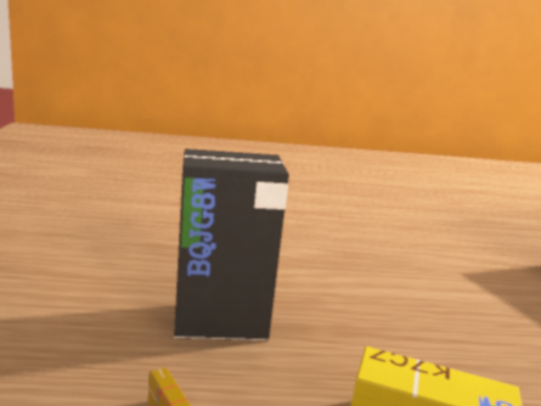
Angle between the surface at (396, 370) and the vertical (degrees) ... 90
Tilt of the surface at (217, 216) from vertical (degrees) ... 0
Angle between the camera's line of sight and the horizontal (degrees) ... 19
